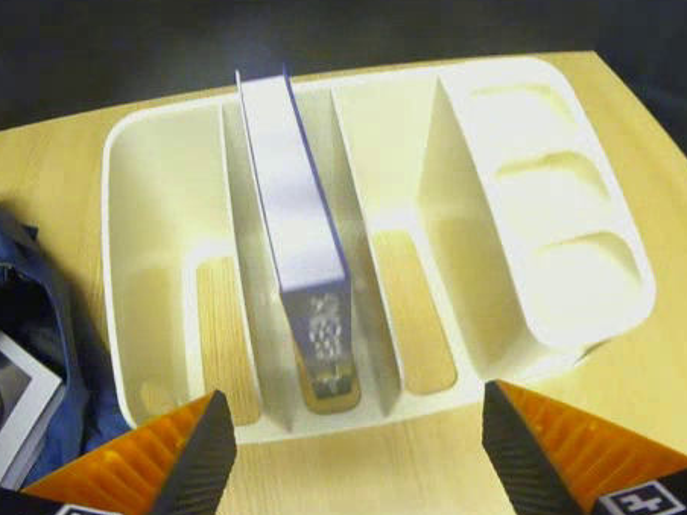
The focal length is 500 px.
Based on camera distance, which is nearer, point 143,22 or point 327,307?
point 327,307

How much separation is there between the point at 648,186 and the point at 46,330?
0.643 meters

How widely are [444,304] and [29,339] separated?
372 millimetres

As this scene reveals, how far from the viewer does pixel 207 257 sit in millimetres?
445

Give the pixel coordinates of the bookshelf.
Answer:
(347, 245)

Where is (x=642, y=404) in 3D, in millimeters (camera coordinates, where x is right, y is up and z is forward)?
(273, -164, 372)

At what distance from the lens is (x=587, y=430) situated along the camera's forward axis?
109 mm

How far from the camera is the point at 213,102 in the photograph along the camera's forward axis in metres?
0.308

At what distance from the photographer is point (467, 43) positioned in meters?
0.524

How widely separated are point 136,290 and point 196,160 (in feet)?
0.404

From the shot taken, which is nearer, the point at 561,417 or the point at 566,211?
the point at 561,417

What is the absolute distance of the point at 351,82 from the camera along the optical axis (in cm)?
31.2

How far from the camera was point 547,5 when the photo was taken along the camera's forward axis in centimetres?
46.5

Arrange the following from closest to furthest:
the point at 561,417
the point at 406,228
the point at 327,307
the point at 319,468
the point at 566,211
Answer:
the point at 561,417 < the point at 327,307 < the point at 566,211 < the point at 319,468 < the point at 406,228

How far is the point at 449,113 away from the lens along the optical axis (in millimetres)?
321

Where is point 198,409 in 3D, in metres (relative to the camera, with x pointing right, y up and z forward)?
(-0.043, -0.053, 0.137)

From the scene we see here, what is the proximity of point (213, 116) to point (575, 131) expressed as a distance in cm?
25.5

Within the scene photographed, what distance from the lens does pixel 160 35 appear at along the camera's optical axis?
1.446ft
